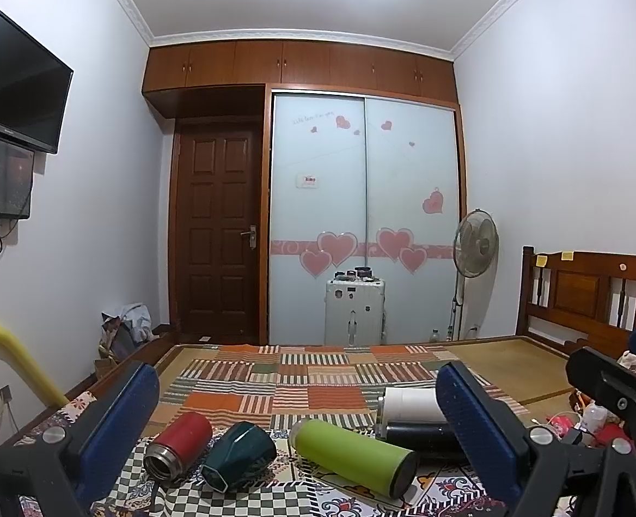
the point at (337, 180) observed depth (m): 2.36
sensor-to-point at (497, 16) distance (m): 1.60
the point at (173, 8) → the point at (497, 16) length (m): 2.26
